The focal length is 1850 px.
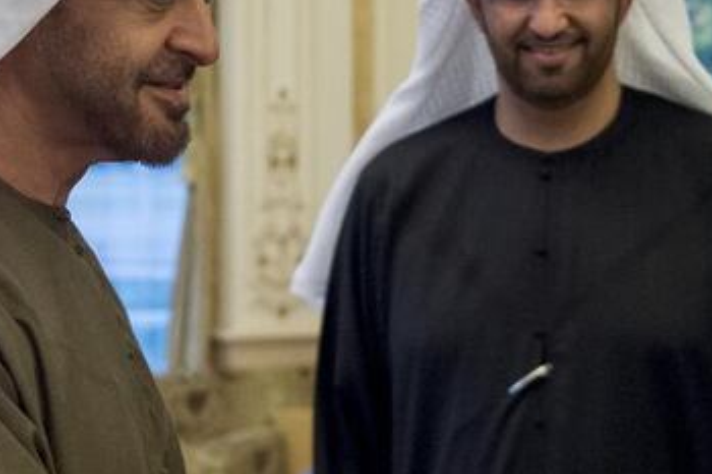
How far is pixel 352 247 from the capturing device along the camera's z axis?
306 cm

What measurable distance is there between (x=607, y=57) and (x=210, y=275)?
3.94 metres

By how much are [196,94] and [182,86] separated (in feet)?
15.0

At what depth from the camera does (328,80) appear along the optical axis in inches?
272

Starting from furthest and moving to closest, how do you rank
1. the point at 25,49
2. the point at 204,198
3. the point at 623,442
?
the point at 204,198 > the point at 623,442 > the point at 25,49

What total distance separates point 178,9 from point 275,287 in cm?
479

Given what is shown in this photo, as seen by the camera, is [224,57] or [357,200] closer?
[357,200]

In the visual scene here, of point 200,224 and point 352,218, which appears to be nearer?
point 352,218

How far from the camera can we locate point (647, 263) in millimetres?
2847

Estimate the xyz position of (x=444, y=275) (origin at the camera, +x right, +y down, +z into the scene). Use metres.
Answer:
(0.14, 0.06, 2.93)

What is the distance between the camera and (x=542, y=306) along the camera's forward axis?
286 cm

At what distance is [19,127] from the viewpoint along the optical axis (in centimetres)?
199

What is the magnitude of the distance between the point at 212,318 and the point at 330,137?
803mm

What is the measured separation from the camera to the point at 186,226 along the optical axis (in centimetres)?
680

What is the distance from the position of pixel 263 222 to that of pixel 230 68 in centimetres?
57

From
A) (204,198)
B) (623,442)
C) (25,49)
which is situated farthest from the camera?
(204,198)

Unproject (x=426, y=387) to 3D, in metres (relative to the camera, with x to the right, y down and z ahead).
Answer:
(0.11, 0.23, 2.88)

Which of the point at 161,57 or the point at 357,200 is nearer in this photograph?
the point at 161,57

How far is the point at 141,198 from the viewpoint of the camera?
685 centimetres

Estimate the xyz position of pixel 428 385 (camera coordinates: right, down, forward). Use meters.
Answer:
(0.11, 0.23, 2.88)

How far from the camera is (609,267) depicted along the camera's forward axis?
2.86 metres

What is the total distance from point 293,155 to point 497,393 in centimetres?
405

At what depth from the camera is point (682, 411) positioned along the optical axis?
2773mm
